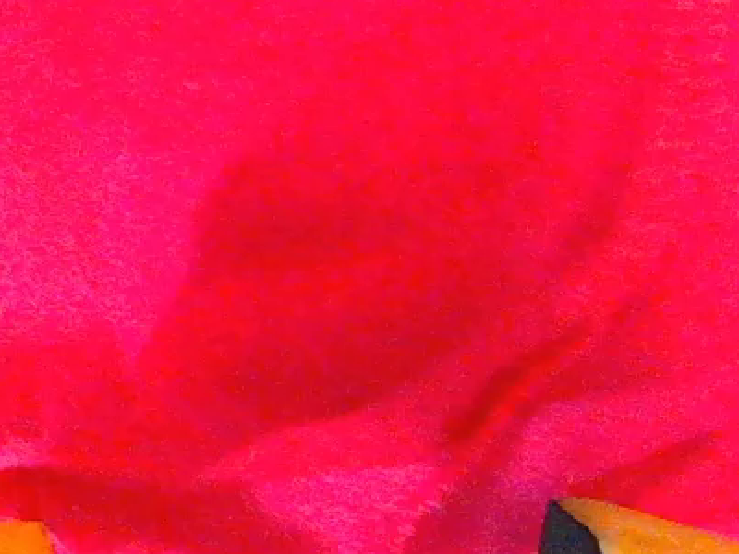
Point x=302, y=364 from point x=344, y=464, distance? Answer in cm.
1.5 centimetres
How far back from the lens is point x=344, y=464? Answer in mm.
95 millimetres
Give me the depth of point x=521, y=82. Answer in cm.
8.7 centimetres
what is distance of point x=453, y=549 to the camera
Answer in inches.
3.9 inches
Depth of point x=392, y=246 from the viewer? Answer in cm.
9.0 centimetres
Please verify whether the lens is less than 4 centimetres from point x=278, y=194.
no
